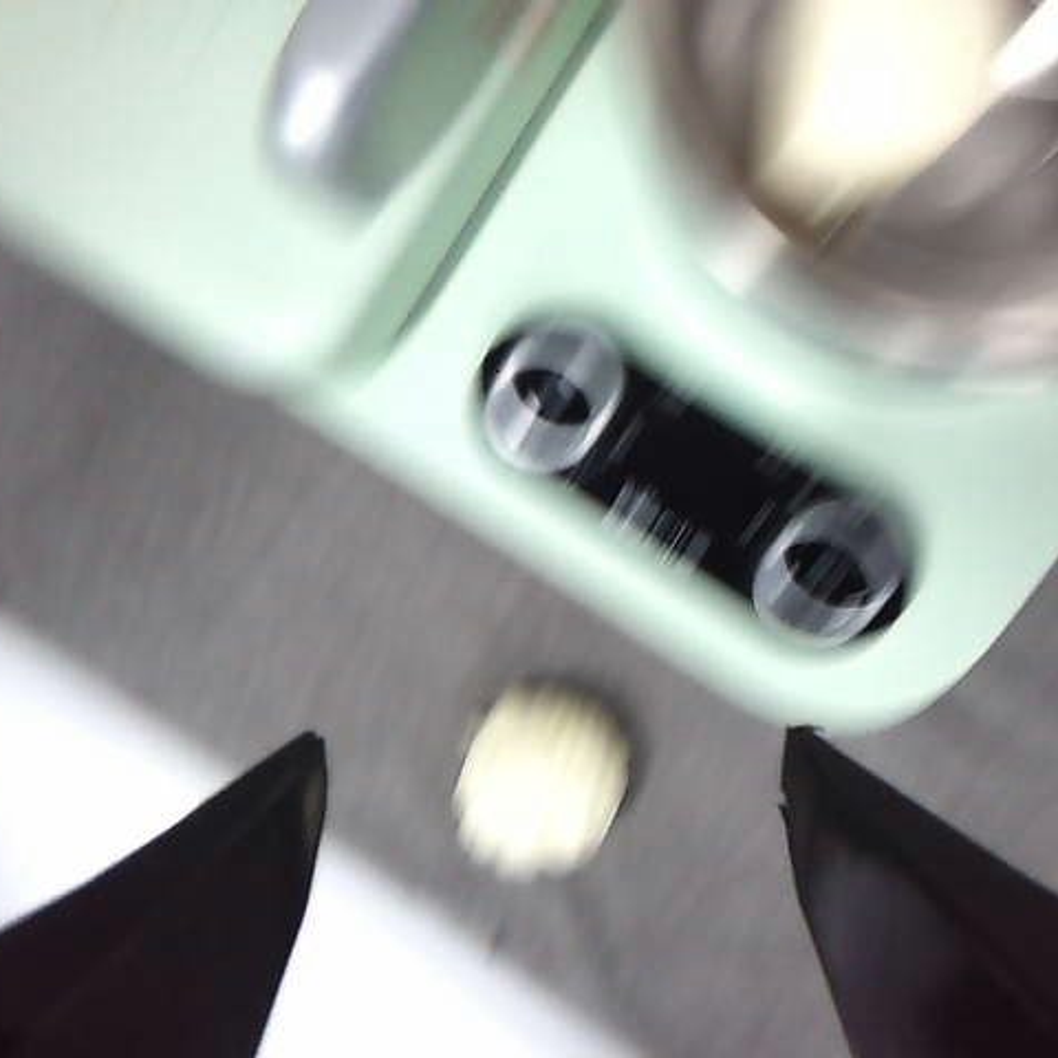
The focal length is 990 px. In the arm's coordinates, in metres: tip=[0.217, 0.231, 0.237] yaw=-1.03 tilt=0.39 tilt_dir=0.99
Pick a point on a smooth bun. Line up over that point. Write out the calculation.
Smooth bun: pixel (862, 91)
Spot straight below the gripper: (647, 620)
Offset right in the picture ≈ 0.047 m
Offset up in the picture ≈ 0.114 m
Picture right, in the arm's axes = (cos(yaw), sin(yaw)) = (cos(-1.03), sin(-1.03)) = (0.515, -0.857)
Picture up, in the arm's axes = (-sin(yaw), cos(yaw)) = (0.857, 0.515)
Move = offset right × picture right + offset up × picture up = 0.047 × (0.515, -0.857) + 0.114 × (0.857, 0.515) = (0.122, 0.018) m
New position = tip + move = (0.217, 0.231) + (0.122, 0.018) = (0.339, 0.249) m
Distance to move = √(0.122² + 0.018²) = 0.123 m
Lined up before the move (within 0.02 m)? 0.123 ≥ 0.02, so no
